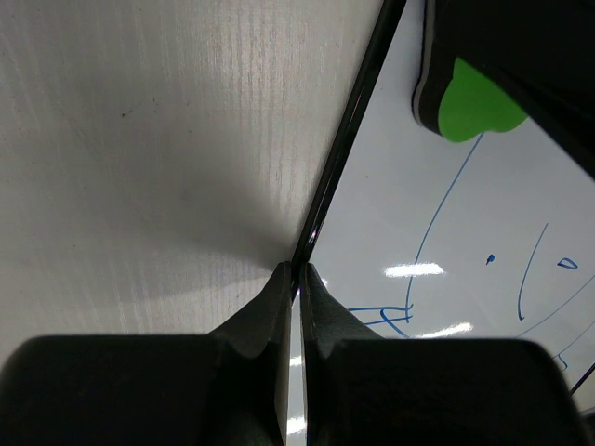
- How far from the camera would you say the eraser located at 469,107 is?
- 11.6 centimeters
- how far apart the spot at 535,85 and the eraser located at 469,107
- 3.4 centimeters
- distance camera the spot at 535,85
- 8.3 centimeters
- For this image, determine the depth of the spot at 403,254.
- 16.7 centimeters
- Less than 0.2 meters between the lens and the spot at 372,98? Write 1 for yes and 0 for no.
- 1
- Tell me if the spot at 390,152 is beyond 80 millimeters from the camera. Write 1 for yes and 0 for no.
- 1
